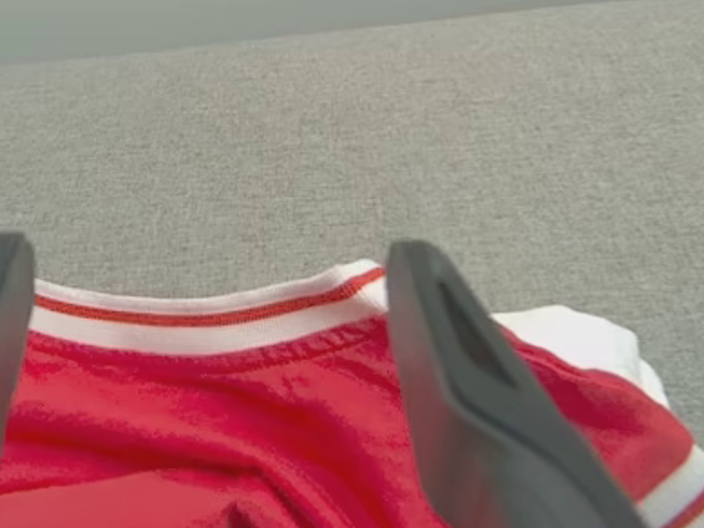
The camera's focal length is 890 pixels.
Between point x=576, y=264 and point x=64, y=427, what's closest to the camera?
point x=64, y=427

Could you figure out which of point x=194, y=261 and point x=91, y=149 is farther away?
point x=91, y=149

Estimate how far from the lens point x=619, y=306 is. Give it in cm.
29.6

